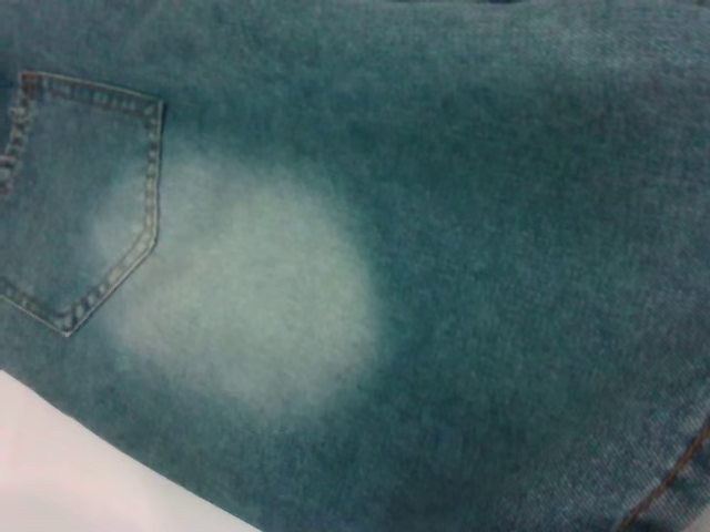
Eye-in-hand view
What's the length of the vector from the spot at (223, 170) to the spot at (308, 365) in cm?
9.1
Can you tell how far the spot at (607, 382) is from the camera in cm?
19.0
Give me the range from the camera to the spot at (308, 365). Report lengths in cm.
24.1
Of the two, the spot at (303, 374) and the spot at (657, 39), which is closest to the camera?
spot at (657, 39)
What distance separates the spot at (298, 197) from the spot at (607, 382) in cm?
12.8
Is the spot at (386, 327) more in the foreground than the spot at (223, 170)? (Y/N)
Y
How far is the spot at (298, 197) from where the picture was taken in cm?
25.5
